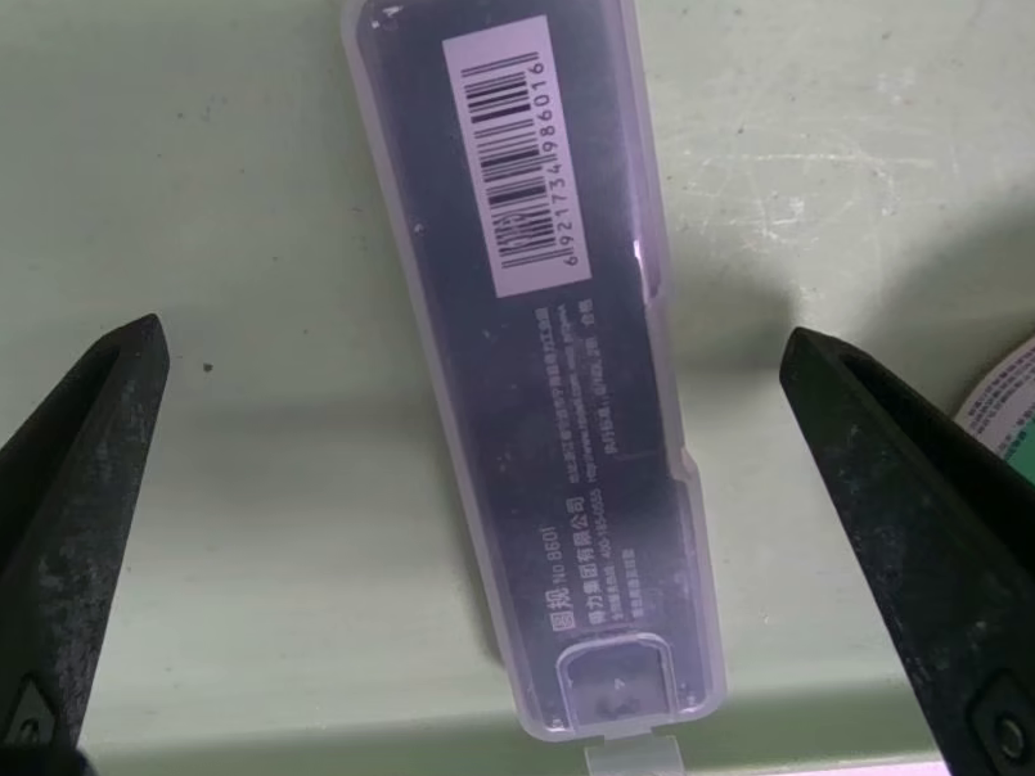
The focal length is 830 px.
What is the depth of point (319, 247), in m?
0.127
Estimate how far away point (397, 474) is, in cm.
14.2
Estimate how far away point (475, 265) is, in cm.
11.3
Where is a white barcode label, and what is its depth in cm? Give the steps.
Pixel: (503, 70)
Edge pixels: (493, 28), (549, 287)
Size in the image = √((549 − 493)² + (287 − 28)²) = 265 px
True size ≈ 3.4 cm
Depth = focal length × true size / size in the image = 830 × 3.4 / 265 = 10.6 cm
